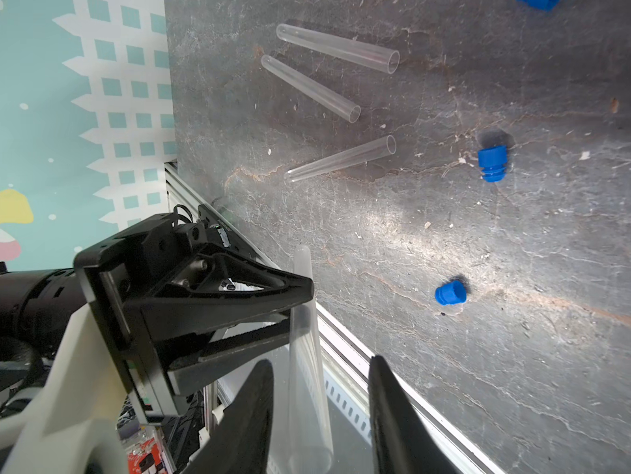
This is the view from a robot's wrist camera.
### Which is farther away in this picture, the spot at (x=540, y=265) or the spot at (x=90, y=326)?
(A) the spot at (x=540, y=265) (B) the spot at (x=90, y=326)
(A)

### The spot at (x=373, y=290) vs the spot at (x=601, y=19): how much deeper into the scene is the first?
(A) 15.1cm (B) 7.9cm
(A)

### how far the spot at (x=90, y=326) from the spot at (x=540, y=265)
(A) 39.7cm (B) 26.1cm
(B)

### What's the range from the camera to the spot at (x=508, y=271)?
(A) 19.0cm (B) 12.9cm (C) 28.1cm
(A)

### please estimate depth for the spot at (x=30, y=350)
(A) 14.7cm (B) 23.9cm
(A)

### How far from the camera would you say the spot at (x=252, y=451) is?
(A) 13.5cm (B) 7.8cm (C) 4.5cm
(B)

